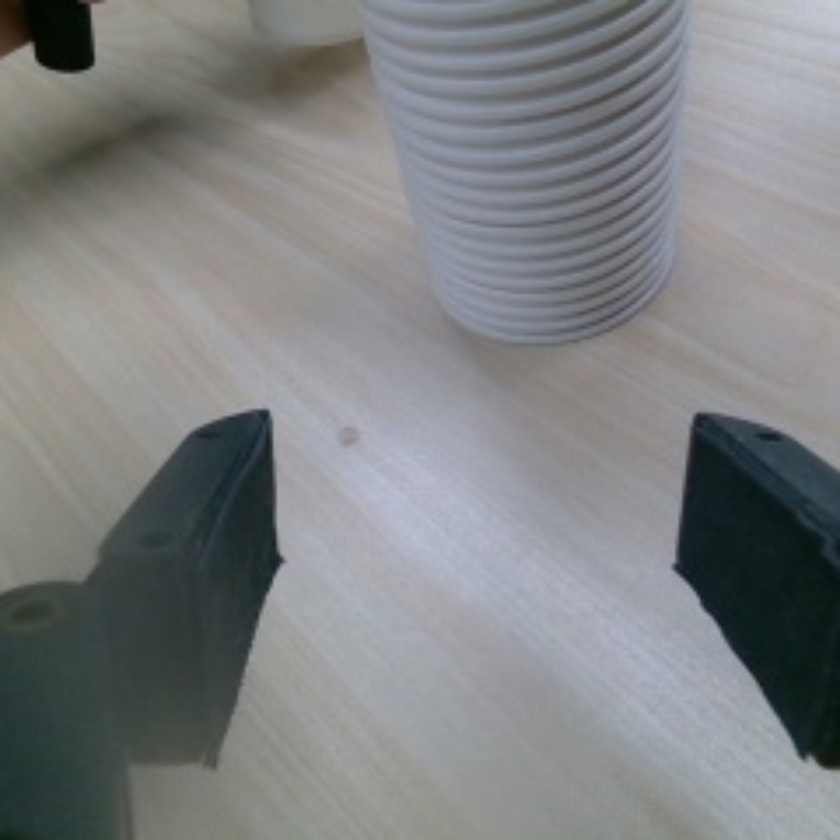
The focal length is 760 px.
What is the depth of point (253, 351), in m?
0.234
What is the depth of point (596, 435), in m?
0.188
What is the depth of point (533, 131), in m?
0.157
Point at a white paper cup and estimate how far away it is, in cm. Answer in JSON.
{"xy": [530, 85], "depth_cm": 14.9}
